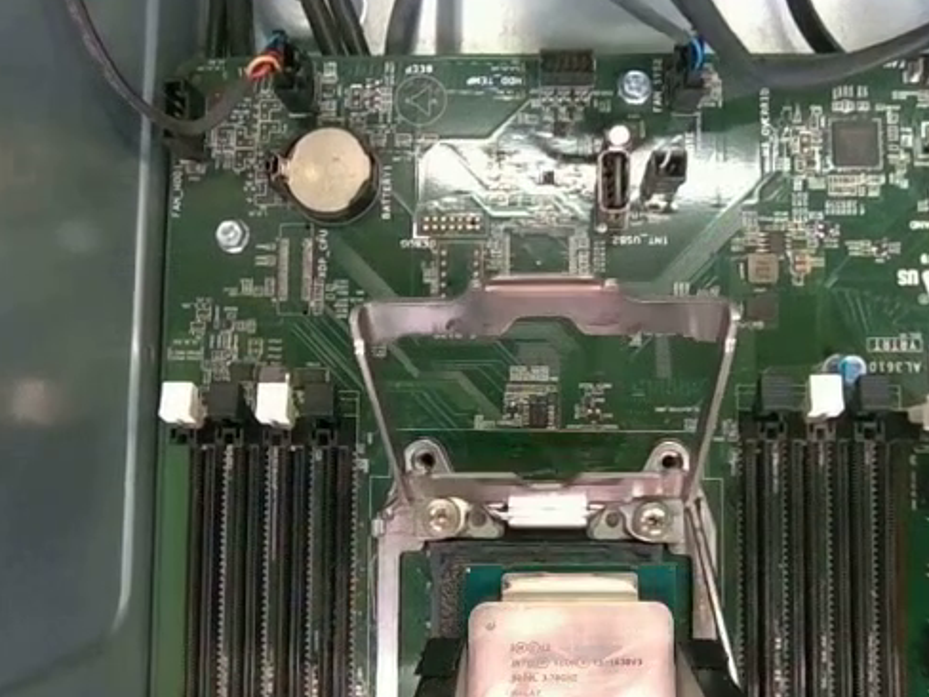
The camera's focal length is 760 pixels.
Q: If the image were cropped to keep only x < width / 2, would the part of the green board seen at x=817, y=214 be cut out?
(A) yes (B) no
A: (A) yes
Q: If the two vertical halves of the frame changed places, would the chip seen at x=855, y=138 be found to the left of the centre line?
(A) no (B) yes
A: (B) yes
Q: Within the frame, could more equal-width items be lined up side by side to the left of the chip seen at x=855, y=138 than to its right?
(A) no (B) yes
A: (B) yes
